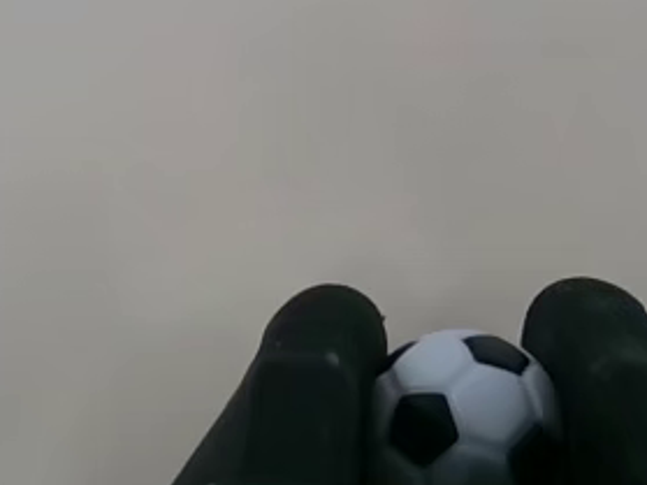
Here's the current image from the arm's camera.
1. Compare the depth of point [464, 293] and the soccer ball at [462, 437]. Which is farther? Return JSON.
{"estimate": "point [464, 293]"}
2. From this vantage point, how far off is point [84, 411] (inches)? Return JSON.
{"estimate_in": 4.4}
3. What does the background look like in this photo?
It is a plain, pale grey-beige expanse with no distinct features.
4. Depth estimate for point [502, 205], please. (Unit: inches) Return JSON.
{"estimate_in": 5.0}
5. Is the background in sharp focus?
No, it's blurry
6. Work out how far point [360, 258] is from the camera's viewpoint. (Unit: inches) Return JSON.
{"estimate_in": 4.8}
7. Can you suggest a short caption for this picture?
Toy soccer ball between dark gripper fingers
